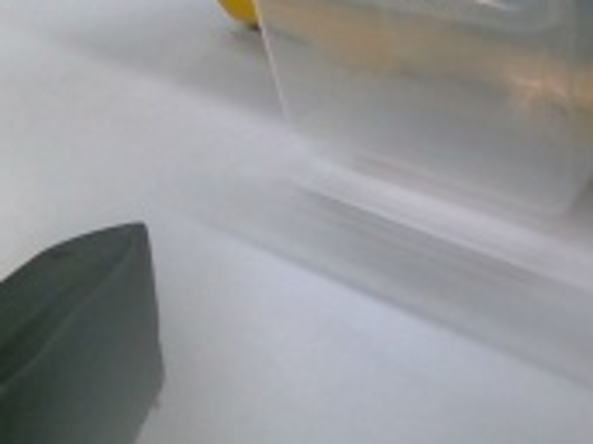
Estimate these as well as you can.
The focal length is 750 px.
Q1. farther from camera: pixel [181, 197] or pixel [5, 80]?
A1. pixel [5, 80]

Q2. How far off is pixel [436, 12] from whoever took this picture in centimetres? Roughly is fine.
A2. 19

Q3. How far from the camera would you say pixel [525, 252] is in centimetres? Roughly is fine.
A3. 24

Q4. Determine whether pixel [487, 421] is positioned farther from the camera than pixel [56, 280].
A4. Yes

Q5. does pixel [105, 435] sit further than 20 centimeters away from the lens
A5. No

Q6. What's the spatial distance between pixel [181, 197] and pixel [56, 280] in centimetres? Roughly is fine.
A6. 22

